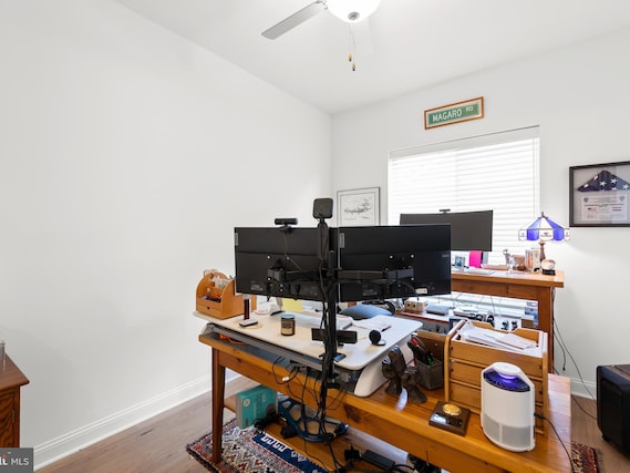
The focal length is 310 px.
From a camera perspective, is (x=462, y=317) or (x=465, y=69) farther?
(x=465, y=69)

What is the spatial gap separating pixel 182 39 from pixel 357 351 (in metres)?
2.59

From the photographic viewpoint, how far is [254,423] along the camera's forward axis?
1629mm

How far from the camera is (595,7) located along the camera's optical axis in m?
2.10

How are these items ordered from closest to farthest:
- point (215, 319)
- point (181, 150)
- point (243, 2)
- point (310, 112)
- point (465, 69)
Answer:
point (215, 319)
point (243, 2)
point (181, 150)
point (465, 69)
point (310, 112)

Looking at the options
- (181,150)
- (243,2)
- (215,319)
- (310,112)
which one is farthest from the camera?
(310,112)

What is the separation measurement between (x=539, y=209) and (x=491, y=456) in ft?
8.25

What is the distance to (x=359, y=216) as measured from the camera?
3.78 meters

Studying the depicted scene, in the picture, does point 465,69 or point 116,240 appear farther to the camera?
point 465,69

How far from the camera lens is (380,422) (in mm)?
1081

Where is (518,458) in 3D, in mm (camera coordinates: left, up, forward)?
(-525, -572, 801)

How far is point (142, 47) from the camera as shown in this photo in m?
2.14

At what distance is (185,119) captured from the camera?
2.40m

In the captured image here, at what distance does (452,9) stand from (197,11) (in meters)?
1.72

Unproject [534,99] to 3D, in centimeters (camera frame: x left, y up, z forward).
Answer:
(-189, 118, 267)

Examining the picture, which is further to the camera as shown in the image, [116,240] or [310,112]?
[310,112]

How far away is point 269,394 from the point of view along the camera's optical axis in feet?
5.56

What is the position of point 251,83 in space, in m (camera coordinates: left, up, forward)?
(0.61, 1.47, 2.95)

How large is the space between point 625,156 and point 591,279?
95cm

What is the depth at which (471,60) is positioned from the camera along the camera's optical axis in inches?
107

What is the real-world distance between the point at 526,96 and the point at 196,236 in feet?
10.1

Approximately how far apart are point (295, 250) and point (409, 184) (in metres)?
2.46

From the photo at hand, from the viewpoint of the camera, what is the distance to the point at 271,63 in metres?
2.76
